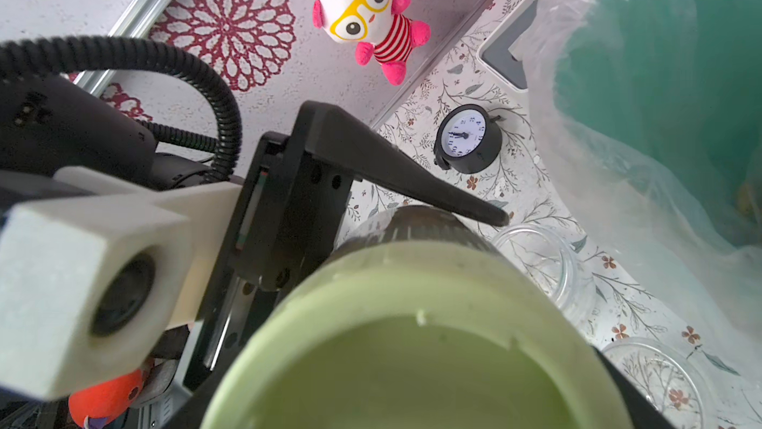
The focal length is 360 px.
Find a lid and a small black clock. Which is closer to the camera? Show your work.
Lid: at (664, 377), depth ≈ 31.3 cm
Small black clock: at (469, 136), depth ≈ 50.4 cm
Depths: 31.3 < 50.4
Closer to the camera: lid
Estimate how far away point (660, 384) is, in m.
0.313
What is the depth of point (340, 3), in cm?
51.8
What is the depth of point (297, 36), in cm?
62.3
